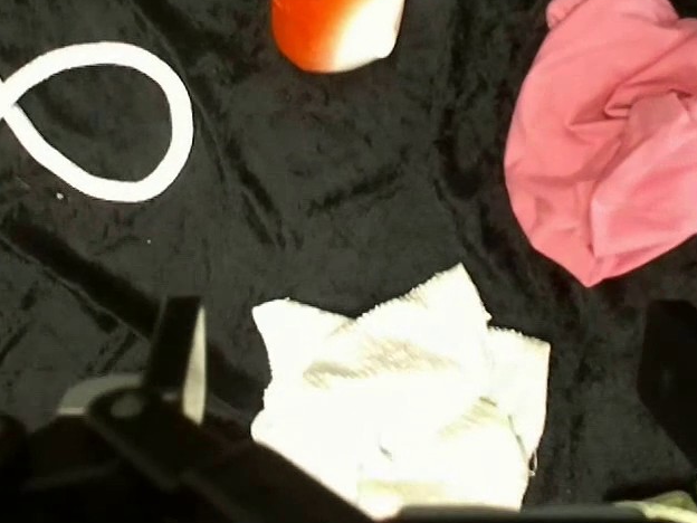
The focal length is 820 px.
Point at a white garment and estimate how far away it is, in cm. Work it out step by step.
Pixel: (403, 402)
Opposite edges: (264, 403), (547, 382)
Apparent size = sqrt((547 - 264)**2 + (403 - 382)**2) = 284 px
Physical size ~ 18.8 cm
Distance = focal length * physical size / apparent size = 820 * 18.8 / 284 = 54.3 cm
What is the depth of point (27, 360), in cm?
62.6
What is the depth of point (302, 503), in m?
0.09
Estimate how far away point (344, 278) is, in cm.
56.2
